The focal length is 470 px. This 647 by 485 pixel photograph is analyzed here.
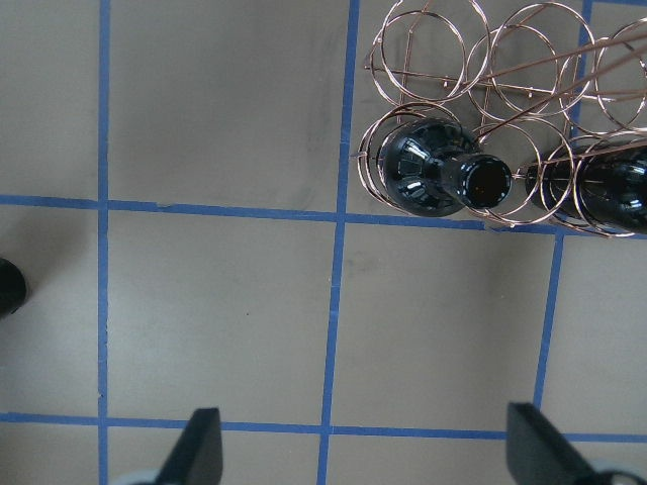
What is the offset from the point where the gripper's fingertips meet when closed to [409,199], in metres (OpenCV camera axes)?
(0.048, -0.088, 0.171)

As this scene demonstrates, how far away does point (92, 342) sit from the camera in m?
0.501

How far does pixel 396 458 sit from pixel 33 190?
484 mm

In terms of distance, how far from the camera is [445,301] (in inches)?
20.01

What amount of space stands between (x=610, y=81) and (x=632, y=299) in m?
0.236

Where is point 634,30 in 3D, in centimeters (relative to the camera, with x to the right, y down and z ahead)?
(31.5, -21.6, 47.5)

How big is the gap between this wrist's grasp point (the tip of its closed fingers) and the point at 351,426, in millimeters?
394

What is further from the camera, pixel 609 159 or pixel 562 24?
pixel 562 24

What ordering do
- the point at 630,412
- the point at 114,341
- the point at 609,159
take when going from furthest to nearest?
the point at 630,412
the point at 114,341
the point at 609,159

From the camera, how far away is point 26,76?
0.461 meters

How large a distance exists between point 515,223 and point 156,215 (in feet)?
1.133

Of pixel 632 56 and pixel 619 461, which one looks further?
pixel 619 461

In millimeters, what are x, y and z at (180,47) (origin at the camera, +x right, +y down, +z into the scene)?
(-143, -191, 462)

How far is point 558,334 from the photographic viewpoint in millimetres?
519

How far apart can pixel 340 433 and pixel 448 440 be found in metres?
0.123

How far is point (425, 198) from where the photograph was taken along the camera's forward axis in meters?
0.326

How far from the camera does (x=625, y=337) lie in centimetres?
52.3

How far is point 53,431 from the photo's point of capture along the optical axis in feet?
1.686

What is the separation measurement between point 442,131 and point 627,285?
0.338m

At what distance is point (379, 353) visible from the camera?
51.4 cm

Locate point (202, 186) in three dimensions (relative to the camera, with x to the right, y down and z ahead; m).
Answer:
(-0.126, -0.058, 0.482)

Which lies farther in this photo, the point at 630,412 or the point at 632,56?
the point at 630,412

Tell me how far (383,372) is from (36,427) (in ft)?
1.263

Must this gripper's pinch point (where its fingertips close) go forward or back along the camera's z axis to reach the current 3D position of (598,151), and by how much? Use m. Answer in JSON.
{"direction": "forward", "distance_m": 0.208}

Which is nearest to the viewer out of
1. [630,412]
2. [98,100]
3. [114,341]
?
[98,100]

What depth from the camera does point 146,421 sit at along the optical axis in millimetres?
516

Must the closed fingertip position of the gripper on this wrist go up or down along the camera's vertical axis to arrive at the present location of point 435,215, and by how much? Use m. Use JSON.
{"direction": "up", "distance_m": 0.077}
